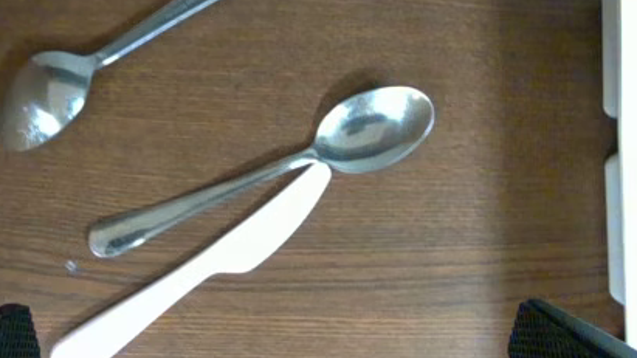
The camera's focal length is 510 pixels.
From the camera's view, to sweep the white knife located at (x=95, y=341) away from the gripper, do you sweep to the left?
yes
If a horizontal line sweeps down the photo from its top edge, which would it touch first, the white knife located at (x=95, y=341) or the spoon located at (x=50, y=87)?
the spoon
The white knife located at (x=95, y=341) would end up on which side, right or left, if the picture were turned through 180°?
right
